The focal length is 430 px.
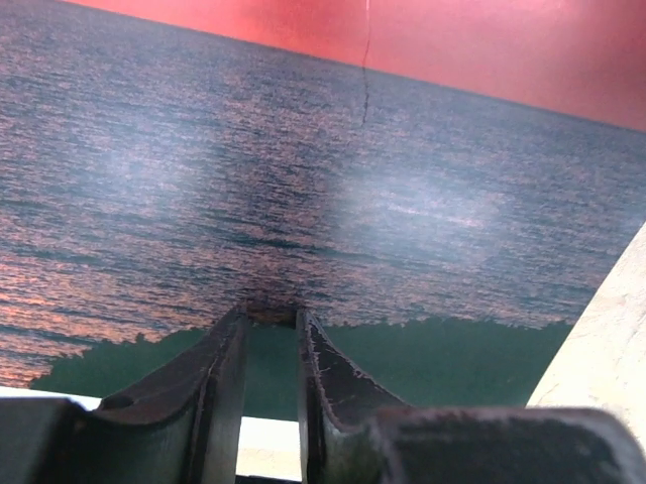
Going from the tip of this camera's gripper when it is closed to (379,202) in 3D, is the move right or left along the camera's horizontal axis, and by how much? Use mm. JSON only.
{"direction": "right", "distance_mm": 34}

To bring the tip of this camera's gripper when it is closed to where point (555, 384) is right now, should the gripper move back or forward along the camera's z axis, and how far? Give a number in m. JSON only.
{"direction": "forward", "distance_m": 0.033}

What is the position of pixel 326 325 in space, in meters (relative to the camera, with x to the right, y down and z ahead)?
(0.001, 0.029, 0.153)

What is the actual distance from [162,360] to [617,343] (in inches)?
6.79

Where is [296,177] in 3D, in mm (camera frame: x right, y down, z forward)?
(-8, -19, 127)

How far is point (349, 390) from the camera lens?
0.08m

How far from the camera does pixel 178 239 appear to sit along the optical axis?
132 mm

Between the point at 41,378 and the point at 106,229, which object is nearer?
the point at 106,229

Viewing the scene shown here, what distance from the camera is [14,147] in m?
0.12

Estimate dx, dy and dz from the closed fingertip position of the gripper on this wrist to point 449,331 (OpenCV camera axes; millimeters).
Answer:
(63, 7, 11)

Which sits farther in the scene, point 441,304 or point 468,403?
point 468,403

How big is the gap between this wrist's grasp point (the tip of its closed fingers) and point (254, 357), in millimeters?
21

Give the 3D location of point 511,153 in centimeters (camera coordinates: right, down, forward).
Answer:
(5.4, -2.6, 12.9)

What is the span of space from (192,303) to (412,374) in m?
0.09

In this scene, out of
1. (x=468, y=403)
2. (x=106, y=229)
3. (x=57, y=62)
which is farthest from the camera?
(x=468, y=403)

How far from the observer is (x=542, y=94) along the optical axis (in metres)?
0.12

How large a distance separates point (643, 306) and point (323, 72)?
0.14m

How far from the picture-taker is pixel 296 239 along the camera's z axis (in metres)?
0.14

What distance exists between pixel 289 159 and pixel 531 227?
80 millimetres

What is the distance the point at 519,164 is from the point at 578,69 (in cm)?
2.8

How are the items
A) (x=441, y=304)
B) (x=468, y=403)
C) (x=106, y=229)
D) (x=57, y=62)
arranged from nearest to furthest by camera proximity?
(x=57, y=62)
(x=106, y=229)
(x=441, y=304)
(x=468, y=403)

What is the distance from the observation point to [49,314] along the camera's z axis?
141 mm

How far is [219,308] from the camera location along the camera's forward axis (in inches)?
5.73

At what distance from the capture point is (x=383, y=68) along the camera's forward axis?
0.12 meters

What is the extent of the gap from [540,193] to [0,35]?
155 mm

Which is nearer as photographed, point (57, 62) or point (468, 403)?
point (57, 62)

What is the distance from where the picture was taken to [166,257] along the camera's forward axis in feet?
0.44
